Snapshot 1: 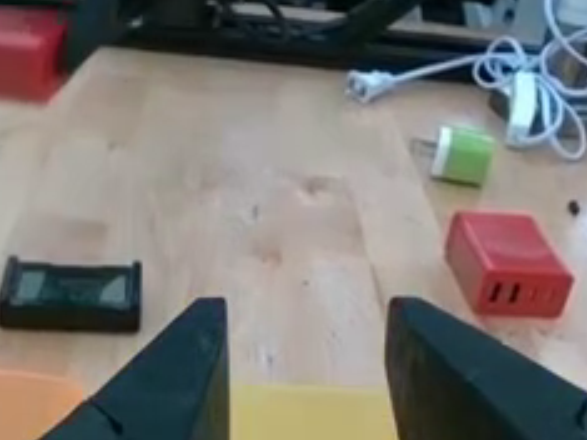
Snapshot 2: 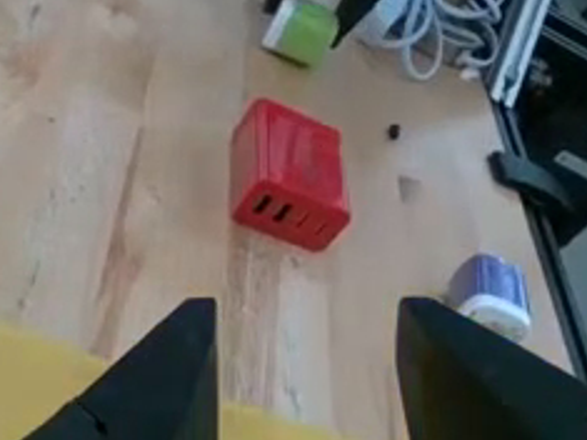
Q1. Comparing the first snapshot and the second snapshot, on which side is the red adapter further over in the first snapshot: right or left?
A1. Right.

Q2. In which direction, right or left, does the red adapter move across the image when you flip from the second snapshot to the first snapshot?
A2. Right.

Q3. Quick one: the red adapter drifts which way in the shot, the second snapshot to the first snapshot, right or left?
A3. Right.

